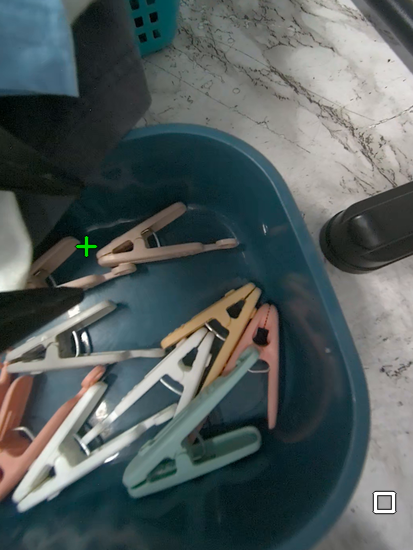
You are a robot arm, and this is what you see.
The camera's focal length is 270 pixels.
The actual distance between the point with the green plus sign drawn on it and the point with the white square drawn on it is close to 20.9 cm.
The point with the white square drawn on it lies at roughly 14.9 cm from the camera.
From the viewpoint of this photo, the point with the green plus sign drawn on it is 17.5 cm away.
